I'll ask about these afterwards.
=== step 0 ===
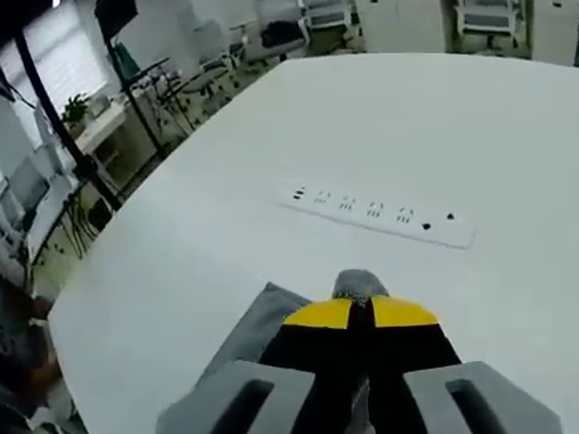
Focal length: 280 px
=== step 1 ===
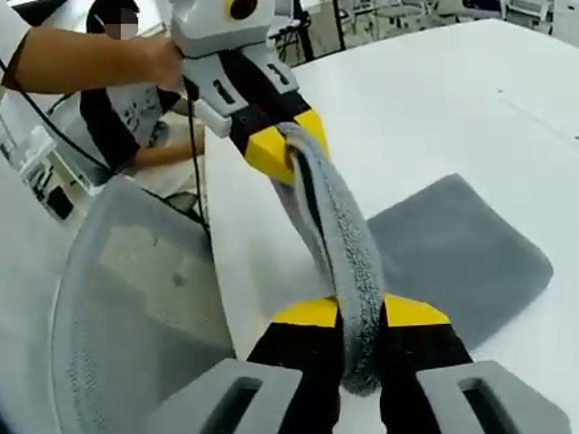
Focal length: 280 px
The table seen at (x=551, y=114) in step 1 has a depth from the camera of 0.323 m.
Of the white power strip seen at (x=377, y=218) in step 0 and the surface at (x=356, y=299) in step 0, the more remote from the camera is the white power strip seen at (x=377, y=218) in step 0.
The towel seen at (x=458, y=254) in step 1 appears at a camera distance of 0.264 m.
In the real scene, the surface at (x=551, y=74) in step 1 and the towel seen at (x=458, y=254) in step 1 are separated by 0.590 m, point to point.
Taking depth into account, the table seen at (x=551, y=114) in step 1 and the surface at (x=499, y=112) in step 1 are 0.114 m apart.
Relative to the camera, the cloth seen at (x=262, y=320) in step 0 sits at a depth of 0.326 m.
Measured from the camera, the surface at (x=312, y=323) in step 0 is 0.094 m away.
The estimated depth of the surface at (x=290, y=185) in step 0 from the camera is 0.466 m.
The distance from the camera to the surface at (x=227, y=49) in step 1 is 0.198 m.
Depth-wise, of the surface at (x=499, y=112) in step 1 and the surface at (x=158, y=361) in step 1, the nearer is the surface at (x=158, y=361) in step 1.
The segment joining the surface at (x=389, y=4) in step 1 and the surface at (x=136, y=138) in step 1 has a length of 3.223 m.
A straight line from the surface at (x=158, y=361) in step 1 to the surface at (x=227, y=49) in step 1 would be 0.317 m long.
